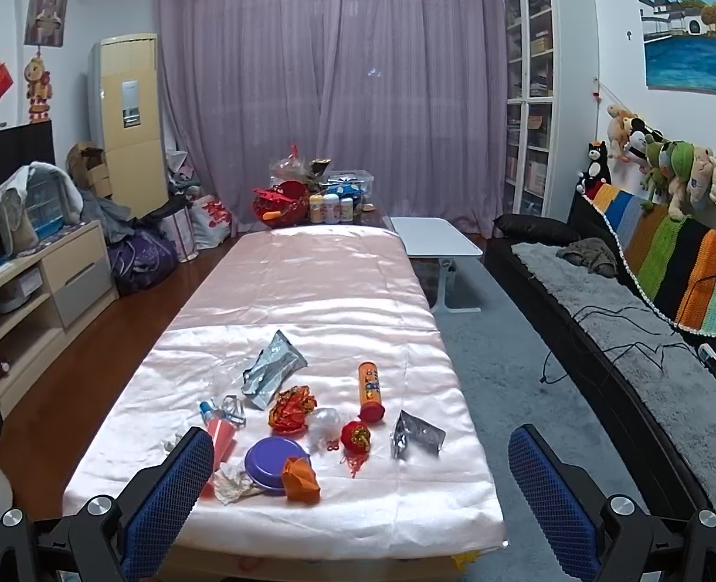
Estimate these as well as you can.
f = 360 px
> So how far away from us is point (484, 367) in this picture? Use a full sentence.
Along the camera's viewing axis, point (484, 367) is 114.4cm out.
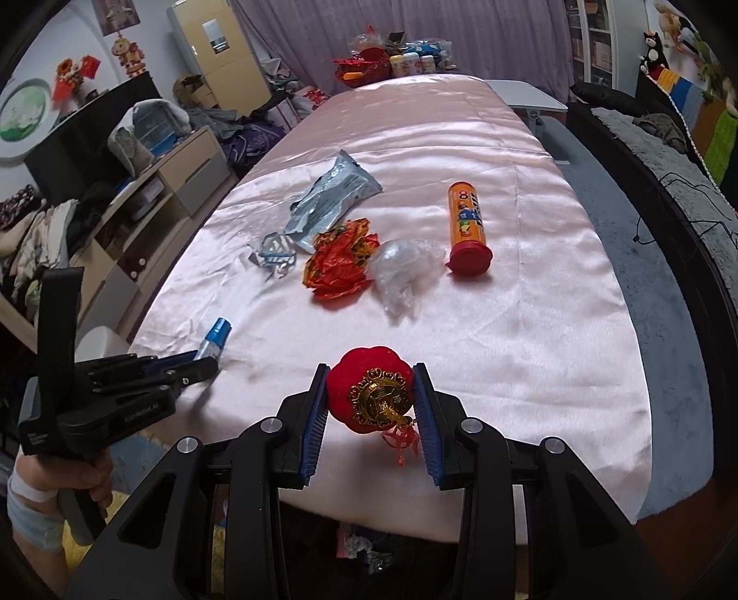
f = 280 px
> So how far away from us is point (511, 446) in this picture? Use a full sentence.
Along the camera's viewing axis, point (511, 446) is 6.6cm out.
